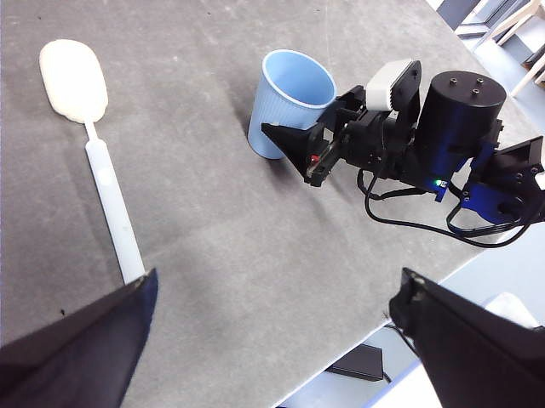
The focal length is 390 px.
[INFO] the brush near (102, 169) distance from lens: 14 inches
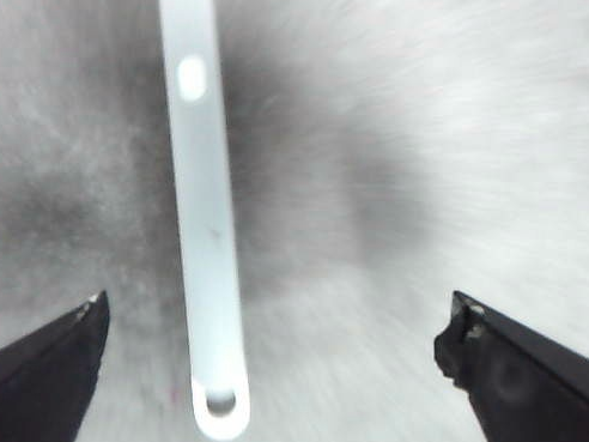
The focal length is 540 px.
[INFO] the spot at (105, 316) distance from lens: 5 inches
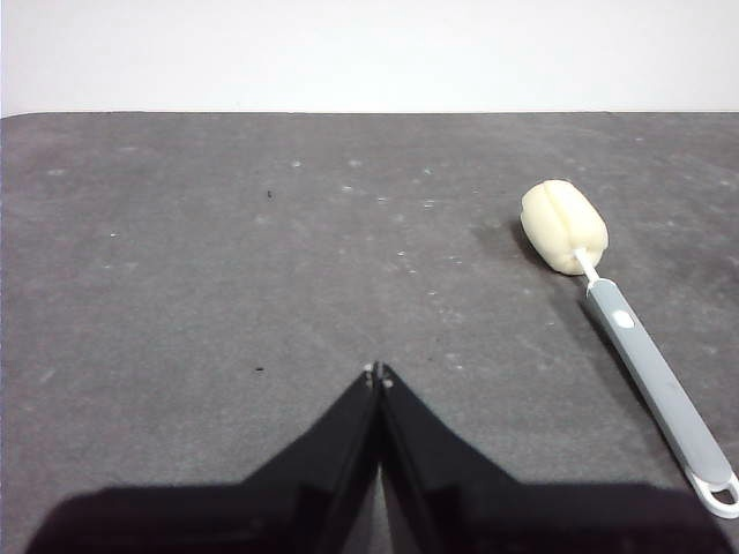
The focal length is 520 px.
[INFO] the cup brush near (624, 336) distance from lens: 12 inches
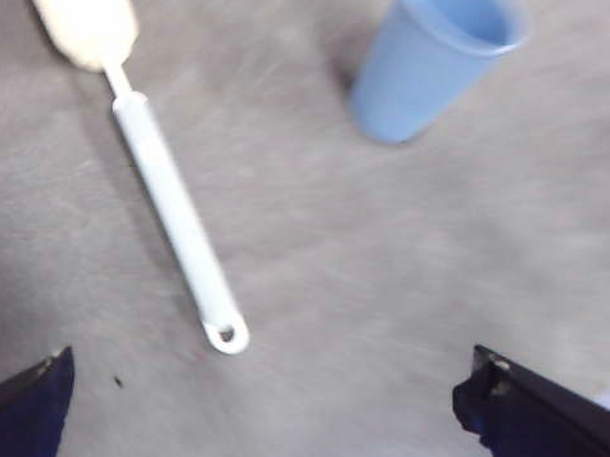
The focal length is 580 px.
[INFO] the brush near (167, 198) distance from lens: 13 inches
